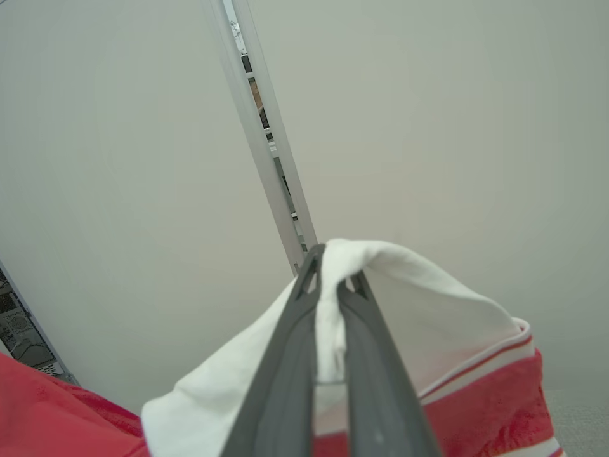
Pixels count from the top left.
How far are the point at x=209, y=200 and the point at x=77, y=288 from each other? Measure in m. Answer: 0.550 m
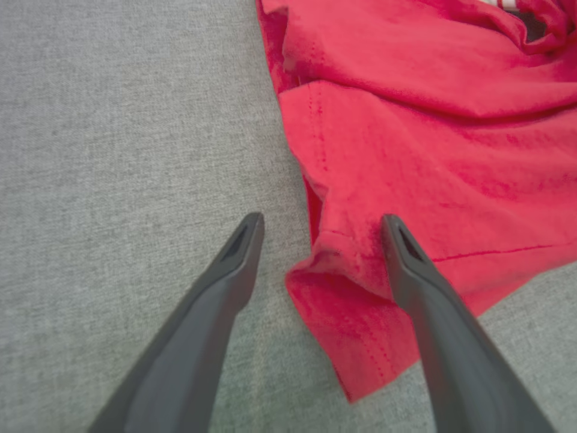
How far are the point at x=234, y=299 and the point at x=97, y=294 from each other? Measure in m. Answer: 0.060 m
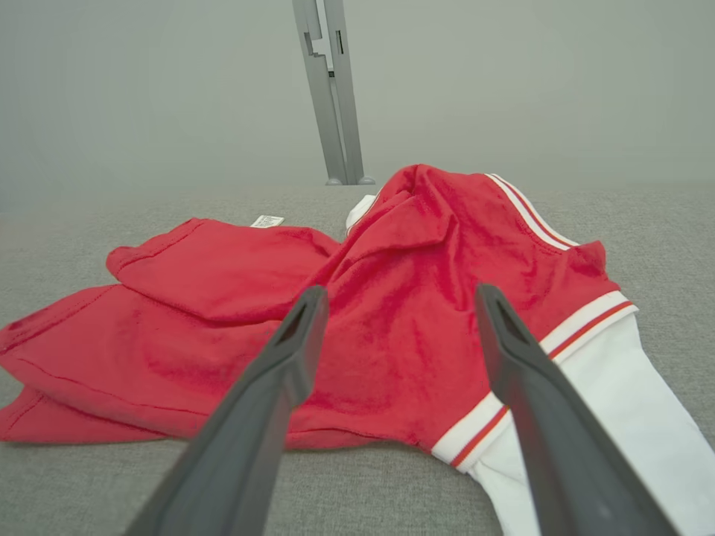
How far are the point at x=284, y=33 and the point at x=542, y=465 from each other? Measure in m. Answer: 0.721 m
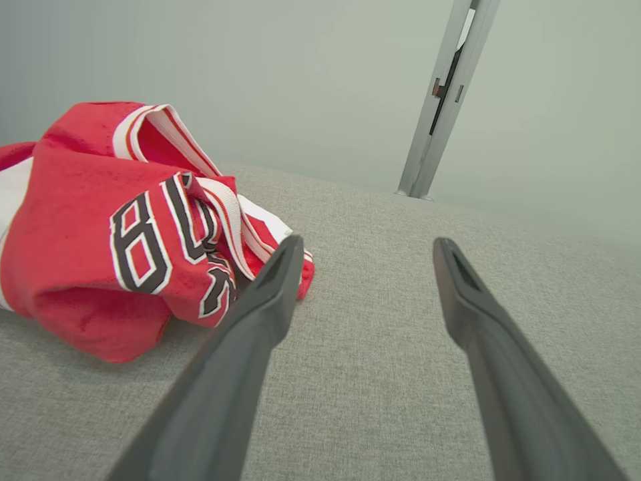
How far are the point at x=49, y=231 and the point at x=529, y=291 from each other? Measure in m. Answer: 0.379 m
